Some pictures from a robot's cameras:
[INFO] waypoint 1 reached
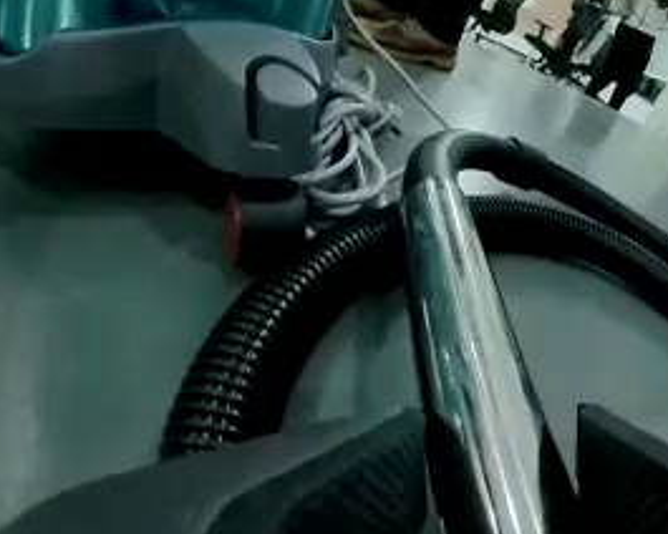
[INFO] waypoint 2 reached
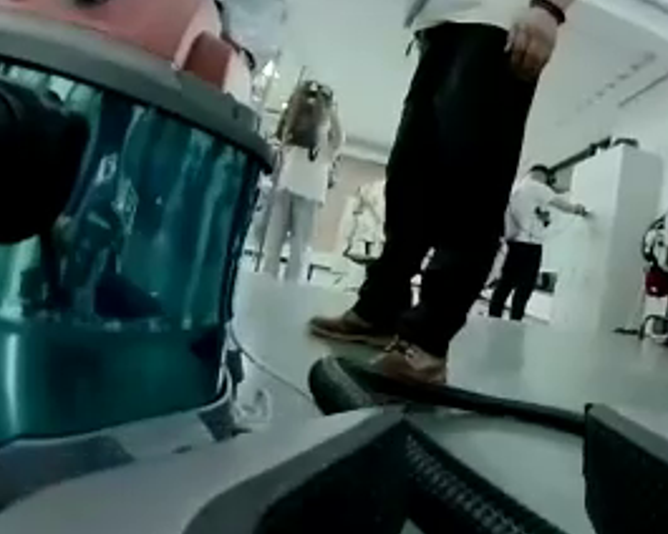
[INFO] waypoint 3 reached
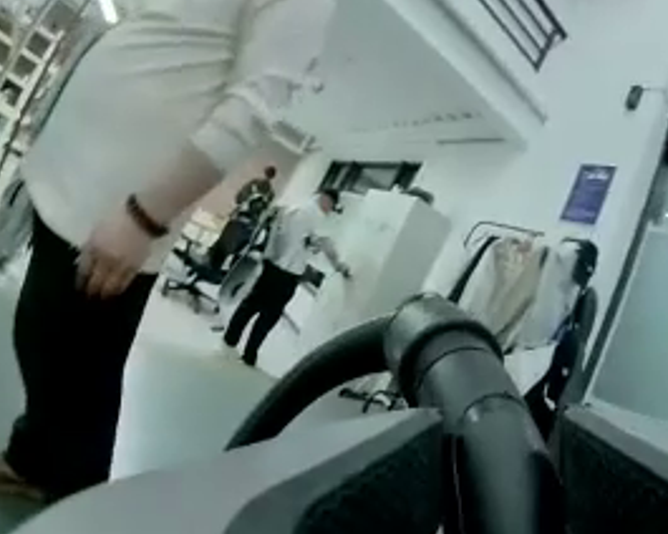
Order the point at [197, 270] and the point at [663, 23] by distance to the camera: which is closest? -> point at [663, 23]
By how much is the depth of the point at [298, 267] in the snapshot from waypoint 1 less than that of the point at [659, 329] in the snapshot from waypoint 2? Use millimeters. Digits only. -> 1623
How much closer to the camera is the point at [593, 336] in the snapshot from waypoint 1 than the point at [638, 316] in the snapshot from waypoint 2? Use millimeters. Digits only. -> 1982
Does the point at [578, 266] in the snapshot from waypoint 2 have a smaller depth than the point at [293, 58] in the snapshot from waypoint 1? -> no
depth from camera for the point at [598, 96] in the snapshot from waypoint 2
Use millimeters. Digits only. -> 3351
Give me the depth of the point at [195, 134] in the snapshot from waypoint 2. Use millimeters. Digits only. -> 277
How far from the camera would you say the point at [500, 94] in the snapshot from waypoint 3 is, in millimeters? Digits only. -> 2482
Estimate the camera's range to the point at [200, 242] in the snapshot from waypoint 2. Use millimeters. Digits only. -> 316
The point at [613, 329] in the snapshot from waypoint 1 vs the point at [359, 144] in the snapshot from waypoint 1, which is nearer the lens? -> point at [613, 329] in the snapshot from waypoint 1
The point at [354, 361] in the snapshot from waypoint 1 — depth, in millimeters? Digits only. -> 197
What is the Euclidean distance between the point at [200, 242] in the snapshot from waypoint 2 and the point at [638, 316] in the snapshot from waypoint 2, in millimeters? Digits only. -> 3008
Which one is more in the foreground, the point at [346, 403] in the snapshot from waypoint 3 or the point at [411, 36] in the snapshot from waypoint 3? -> point at [411, 36] in the snapshot from waypoint 3
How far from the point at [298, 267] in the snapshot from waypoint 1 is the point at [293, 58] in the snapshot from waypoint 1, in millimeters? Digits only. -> 108
